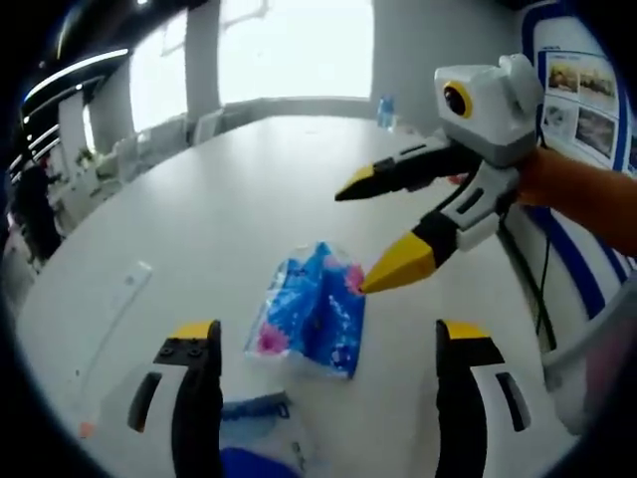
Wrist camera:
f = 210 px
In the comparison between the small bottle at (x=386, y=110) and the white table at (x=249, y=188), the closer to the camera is the white table.
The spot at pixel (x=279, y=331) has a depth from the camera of 17.8 centimeters.
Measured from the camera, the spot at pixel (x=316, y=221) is 35.1 centimeters away.
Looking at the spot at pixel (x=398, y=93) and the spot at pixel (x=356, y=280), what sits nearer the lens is the spot at pixel (x=356, y=280).
